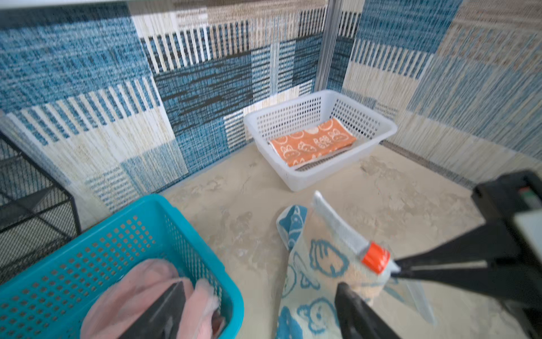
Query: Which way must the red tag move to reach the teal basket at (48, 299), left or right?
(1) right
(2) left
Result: (2) left
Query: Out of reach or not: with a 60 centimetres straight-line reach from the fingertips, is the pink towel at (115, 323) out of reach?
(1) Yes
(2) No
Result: (2) No
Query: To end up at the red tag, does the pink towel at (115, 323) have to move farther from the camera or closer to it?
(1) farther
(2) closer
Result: (2) closer
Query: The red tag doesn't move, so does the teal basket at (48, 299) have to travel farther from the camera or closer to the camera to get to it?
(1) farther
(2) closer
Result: (2) closer
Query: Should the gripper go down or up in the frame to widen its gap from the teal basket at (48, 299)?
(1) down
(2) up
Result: (2) up
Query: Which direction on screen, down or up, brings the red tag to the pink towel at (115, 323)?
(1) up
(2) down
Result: (2) down
